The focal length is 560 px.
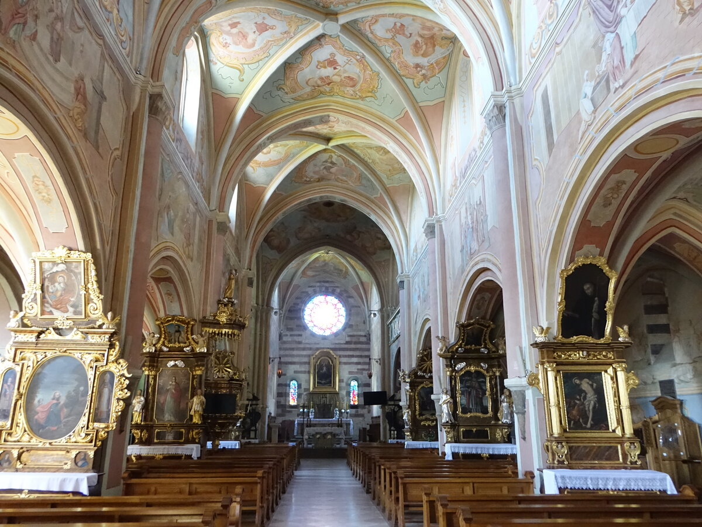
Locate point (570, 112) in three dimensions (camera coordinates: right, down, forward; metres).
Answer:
(3.15, -2.17, 8.04)

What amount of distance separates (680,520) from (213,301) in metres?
12.8

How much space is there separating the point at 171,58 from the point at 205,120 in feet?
14.6

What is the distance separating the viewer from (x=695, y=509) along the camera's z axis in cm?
508

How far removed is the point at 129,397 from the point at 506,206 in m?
6.88

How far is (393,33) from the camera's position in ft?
47.2

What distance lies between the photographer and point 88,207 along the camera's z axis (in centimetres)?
773

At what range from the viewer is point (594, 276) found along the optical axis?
7.98 metres

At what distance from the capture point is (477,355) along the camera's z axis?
1338 cm

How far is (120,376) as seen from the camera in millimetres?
7590

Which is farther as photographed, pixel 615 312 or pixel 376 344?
pixel 376 344

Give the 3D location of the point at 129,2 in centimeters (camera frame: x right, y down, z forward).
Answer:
(-373, -440, 941)

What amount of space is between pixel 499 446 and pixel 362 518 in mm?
4247

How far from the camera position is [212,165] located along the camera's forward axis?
15.9 m

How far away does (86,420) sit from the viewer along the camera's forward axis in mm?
7359

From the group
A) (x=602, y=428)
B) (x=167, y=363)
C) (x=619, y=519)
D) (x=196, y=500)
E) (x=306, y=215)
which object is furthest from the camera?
(x=306, y=215)

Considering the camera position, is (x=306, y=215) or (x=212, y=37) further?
(x=306, y=215)

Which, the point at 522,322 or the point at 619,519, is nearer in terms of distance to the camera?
the point at 619,519

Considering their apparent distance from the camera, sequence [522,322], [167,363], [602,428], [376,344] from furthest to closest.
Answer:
1. [376,344]
2. [167,363]
3. [522,322]
4. [602,428]

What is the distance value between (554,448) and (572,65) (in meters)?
5.39

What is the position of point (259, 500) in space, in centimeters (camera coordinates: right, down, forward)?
(-126, 327, 769)

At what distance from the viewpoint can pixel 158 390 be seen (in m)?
12.4

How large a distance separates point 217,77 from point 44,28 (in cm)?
892
